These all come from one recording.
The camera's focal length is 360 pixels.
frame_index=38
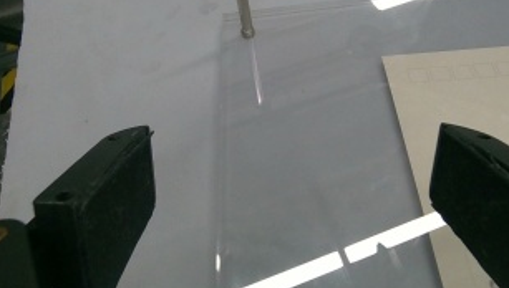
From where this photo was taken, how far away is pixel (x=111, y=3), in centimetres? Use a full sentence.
From the viewpoint of this photo, pixel (x=111, y=3) is 23.5 cm away.
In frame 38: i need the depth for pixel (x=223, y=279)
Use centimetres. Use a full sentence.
Pixel (x=223, y=279) is at a depth of 13.8 cm.
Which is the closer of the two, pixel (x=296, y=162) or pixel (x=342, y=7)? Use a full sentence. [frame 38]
Of pixel (x=296, y=162) and pixel (x=342, y=7), the shallower in depth is pixel (x=296, y=162).
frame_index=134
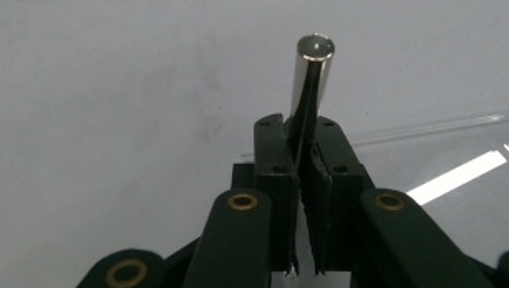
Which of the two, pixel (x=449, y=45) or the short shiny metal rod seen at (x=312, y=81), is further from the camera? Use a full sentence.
Ranking pixel (x=449, y=45) and the short shiny metal rod seen at (x=312, y=81) by depth, the farther comes out as pixel (x=449, y=45).
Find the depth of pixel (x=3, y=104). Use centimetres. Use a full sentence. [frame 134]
Pixel (x=3, y=104) is at a depth of 14.2 cm.
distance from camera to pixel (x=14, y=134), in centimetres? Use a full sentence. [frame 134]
Seen from the camera, pixel (x=14, y=134) lies at a depth of 13.5 cm.
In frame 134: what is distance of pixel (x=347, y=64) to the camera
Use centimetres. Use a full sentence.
The scene depth at pixel (x=347, y=64) is 14.5 cm.
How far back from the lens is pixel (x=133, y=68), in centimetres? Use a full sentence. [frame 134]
The scene depth at pixel (x=133, y=68) is 14.8 cm.
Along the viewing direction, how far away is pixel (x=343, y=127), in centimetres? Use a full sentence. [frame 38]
Pixel (x=343, y=127) is at a depth of 16.4 cm.
